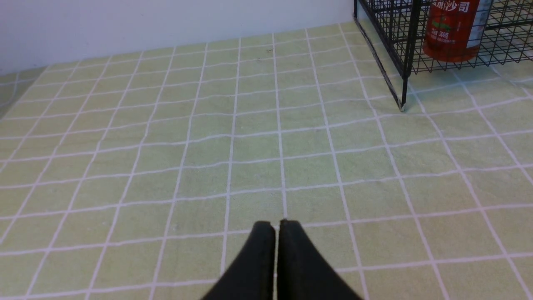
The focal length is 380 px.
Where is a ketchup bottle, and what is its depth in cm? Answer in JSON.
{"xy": [458, 18], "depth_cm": 37.8}
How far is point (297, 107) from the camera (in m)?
0.404
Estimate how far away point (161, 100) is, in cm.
45.1
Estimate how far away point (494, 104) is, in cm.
36.6
